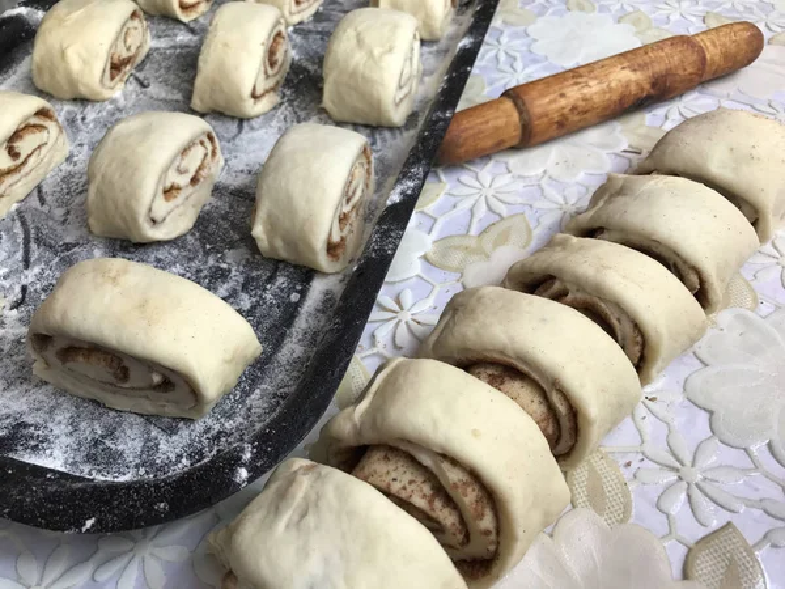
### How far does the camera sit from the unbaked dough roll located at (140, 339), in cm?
The unbaked dough roll located at (140, 339) sits about 40.0 centimetres away.

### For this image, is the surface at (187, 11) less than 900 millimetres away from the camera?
Yes.

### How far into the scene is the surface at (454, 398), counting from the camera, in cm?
Around 37.7 centimetres.

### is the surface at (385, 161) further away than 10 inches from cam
Yes.

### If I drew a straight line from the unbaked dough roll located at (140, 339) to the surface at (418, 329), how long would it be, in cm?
Roughly 11.4 centimetres.

